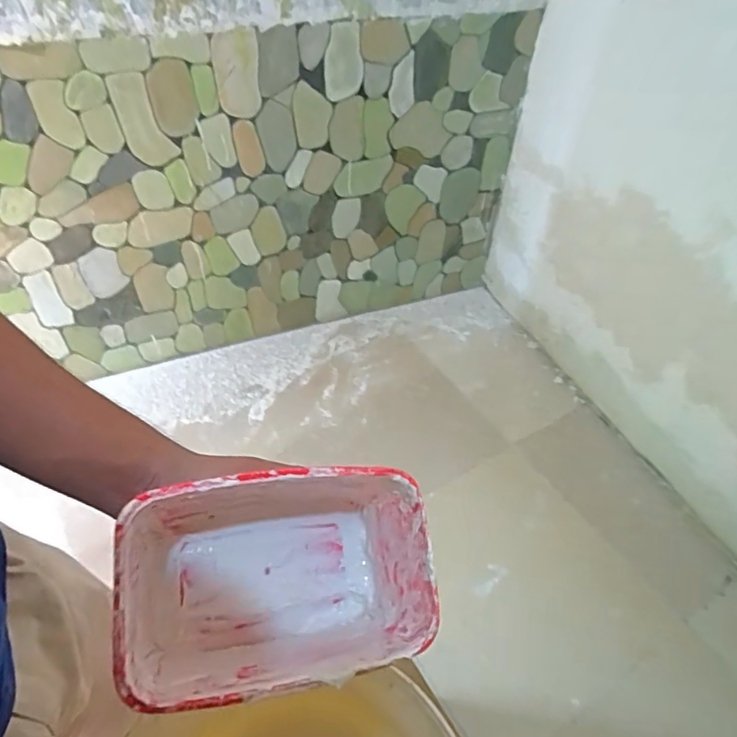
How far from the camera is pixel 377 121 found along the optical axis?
159.4cm

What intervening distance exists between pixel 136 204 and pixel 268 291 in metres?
0.512

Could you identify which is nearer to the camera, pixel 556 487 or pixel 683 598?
pixel 683 598

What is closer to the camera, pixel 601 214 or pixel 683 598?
pixel 683 598

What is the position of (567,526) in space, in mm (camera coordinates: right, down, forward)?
(543, 430, 1478)

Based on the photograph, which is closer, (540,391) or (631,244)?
(631,244)

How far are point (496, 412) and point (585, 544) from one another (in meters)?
0.469

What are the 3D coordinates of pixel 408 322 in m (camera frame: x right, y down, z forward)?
(0.152, -0.174, 2.053)

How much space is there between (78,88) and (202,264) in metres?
0.560

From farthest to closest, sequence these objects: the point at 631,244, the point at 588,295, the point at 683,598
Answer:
the point at 588,295, the point at 631,244, the point at 683,598

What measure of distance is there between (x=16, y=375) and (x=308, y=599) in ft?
0.732

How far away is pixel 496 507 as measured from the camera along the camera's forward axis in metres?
1.518

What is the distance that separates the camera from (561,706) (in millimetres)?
1175

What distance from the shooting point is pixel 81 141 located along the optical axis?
128.8 cm

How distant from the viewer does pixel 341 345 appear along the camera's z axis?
1958mm

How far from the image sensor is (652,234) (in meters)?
1.396

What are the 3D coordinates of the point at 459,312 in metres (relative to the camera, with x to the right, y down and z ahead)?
(0.358, -0.222, 2.124)

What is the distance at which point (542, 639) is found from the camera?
128.2 centimetres

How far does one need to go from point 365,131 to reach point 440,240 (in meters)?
0.538

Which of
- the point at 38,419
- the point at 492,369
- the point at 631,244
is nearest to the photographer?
the point at 38,419

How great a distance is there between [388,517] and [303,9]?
1.382m

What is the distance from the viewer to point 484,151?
1.833 m

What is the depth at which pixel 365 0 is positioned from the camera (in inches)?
53.13
